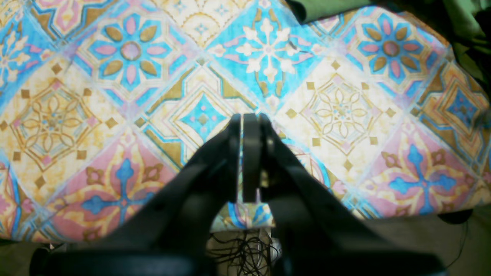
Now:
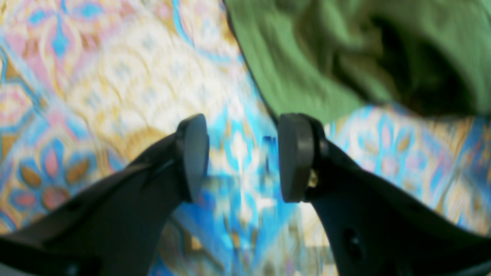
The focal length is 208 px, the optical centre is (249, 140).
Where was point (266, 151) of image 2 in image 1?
[289, 33]
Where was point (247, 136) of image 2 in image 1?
[274, 21]
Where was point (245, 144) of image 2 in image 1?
[272, 27]
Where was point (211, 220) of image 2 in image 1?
[246, 77]
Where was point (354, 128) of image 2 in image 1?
[359, 21]
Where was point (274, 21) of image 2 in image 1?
out of view
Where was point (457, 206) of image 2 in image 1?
[452, 85]
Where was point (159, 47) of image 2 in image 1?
out of view
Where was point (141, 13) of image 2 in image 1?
out of view
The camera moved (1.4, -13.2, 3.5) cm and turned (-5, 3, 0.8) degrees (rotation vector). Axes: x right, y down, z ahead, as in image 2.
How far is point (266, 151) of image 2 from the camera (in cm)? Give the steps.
In image 1: (289, 33)
Lens distortion: small
Without the rotation = (289, 33) rotated by (5, -3, -0.8) degrees = (278, 9)
Parallax in y = 9 − 151 = -142 px
Pixels from centre = 9 − 140 = -131 px
Depth = (focal length × move down − pixels from centre × move ahead) ÷ parallax = (208 × (-13.2) − (-131) × 3.5) ÷ (-142) = (-2745.6 − (-458.5)) ÷ (-142) = -2287.1 ÷ (-142) = 16.1 cm
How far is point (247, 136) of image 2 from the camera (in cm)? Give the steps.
In image 1: (274, 21)
Lens distortion: small
Without the rotation = (274, 21) rotated by (5, -3, -0.8) degrees = (262, -4)
Parallax in y = -4 − 136 = -140 px
Pixels from centre = -4 − 140 = -144 px
Depth = (focal length × move down − pixels from centre × move ahead) ÷ parallax = (208 × (-13.2) − (-144) × 3.5) ÷ (-140) = (-2745.6 − (-504)) ÷ (-140) = -2241.6 ÷ (-140) = 16.0 cm
